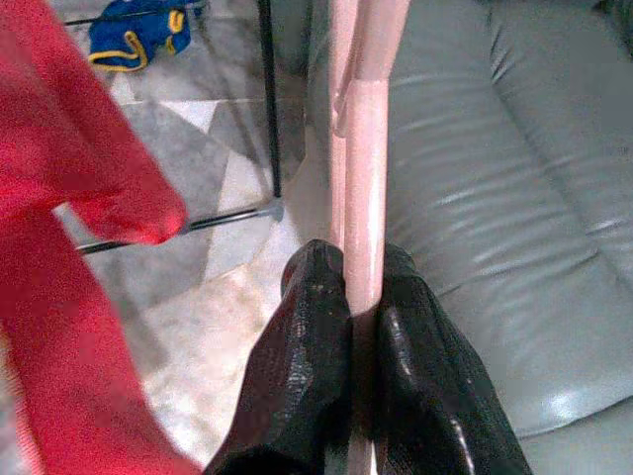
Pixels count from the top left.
In this picture, how far from the camera is the spot at (456, 244)? 45.0 cm
How far off is the grey sofa near (494, 198) from whoever took this picture? 46.7 cm
distance camera the spot at (421, 113) 50.6 cm
Which is at a greater distance from the camera, the spot at (521, 116) or the spot at (241, 186)? The spot at (241, 186)
Any idea how far the grey sofa near (494, 198) is from the spot at (302, 338)? 46.1 cm
am i right that the spot at (468, 208) is further from camera than the spot at (302, 338) Yes
Measure the straight-line distance from the spot at (456, 244) to the spot at (483, 156). 12.4 cm
Tell me the distance between the spot at (521, 116) and the spot at (421, 113). 14.5 cm
